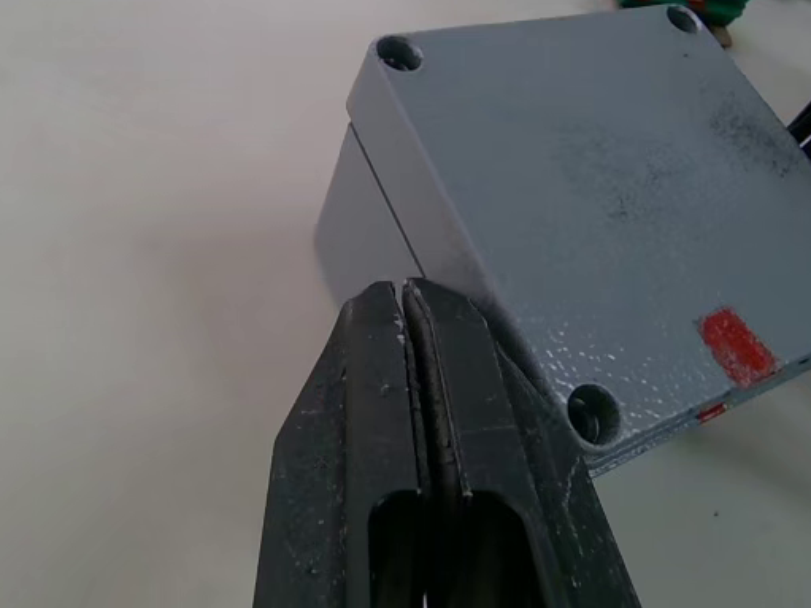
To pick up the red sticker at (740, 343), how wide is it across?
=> Roughly 0.5 in
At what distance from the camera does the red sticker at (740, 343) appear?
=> Roughly 3.7 in
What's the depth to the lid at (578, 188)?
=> Roughly 4.0 in
